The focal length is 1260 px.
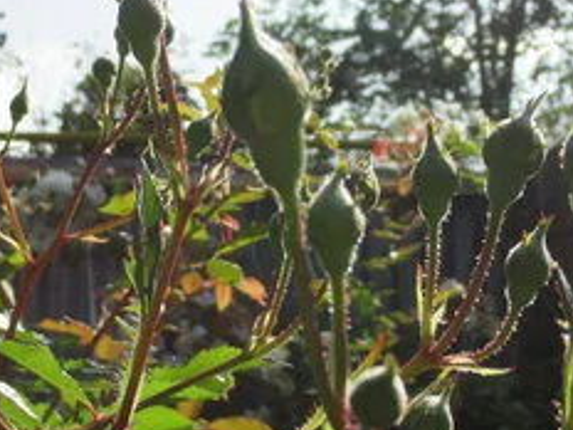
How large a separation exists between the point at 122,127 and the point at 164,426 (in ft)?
0.65

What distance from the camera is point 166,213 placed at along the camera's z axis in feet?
2.69

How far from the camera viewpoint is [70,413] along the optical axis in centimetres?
87

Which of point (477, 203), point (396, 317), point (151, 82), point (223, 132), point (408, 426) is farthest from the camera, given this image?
point (477, 203)

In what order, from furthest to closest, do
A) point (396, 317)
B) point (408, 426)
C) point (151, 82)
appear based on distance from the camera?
point (396, 317) > point (151, 82) > point (408, 426)

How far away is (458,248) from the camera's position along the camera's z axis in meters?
3.90

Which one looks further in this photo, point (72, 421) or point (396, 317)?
point (396, 317)

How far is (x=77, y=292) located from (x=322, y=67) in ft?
9.91

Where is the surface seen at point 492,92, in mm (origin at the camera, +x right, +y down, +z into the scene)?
(2364, -1416, 14904)

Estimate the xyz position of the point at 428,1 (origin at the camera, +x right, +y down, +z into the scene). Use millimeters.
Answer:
(1665, -2531, 15164)

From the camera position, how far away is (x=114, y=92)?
772 millimetres

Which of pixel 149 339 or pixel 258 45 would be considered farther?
pixel 149 339

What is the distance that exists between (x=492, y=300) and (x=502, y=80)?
38.9ft

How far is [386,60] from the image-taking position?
1476 centimetres

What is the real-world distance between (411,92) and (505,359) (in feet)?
37.6

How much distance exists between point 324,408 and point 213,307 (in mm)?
2040

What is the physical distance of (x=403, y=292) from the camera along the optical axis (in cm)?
381

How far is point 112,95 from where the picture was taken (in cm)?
80

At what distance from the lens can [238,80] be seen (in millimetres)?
387

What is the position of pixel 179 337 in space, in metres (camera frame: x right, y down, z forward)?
(-0.22, 0.25, 2.53)

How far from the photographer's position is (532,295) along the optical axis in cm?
62

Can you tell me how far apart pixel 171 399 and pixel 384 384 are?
324 millimetres

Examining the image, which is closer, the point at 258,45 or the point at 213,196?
the point at 258,45
